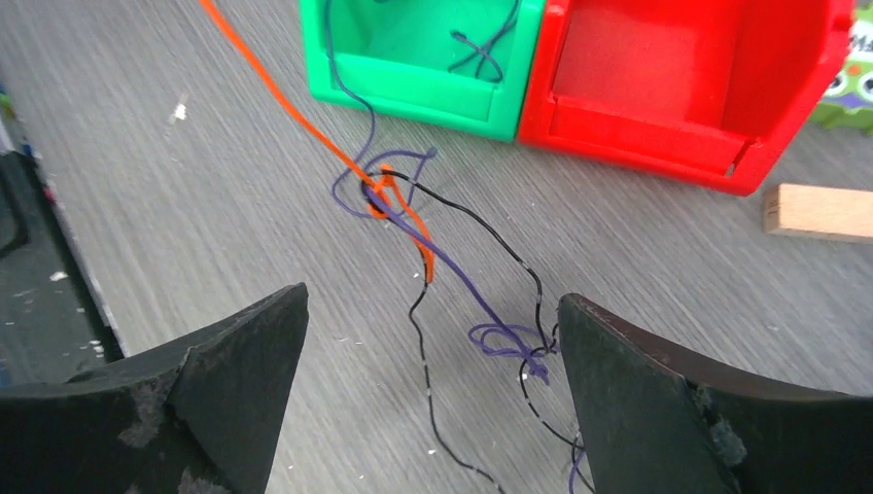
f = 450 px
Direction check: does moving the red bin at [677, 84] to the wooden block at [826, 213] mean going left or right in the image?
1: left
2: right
2
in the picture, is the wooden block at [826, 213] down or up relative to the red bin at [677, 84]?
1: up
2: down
2
